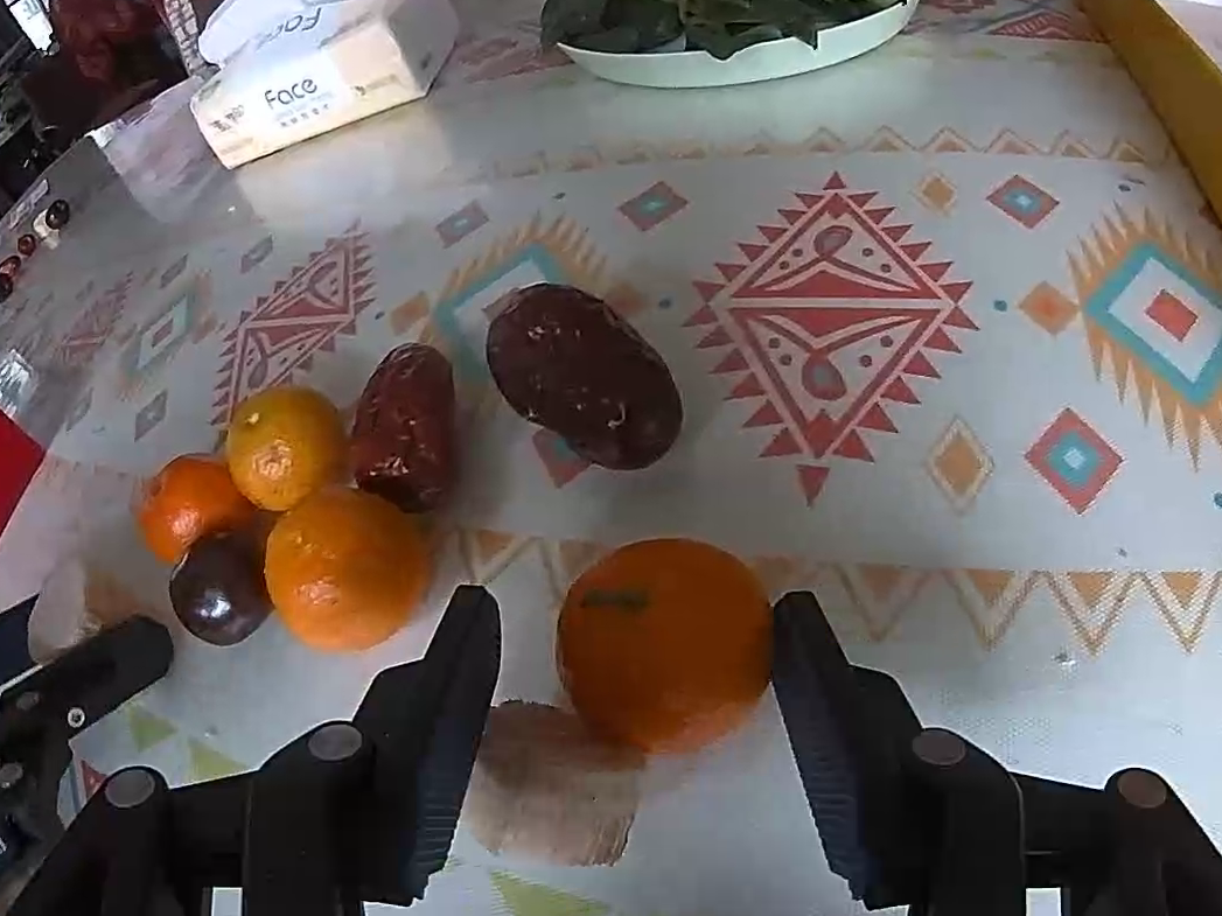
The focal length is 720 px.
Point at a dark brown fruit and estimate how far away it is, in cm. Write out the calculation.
Pixel: (572, 366)
Endpoints: (547, 429), (627, 322)
Size in pixels = sqrt((627 - 547)^2 + (429 - 322)^2) = 134 px
Real size ≈ 2.7 cm
Distance = focal length * real size / size in pixels = 720 * 2.7 / 134 = 14.5 cm
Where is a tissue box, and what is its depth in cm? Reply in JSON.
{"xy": [333, 65], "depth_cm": 30.5}
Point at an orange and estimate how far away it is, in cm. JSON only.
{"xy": [663, 629], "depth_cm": 10.9}
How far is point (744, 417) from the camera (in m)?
0.160
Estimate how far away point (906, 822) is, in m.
0.066
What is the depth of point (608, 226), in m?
0.216
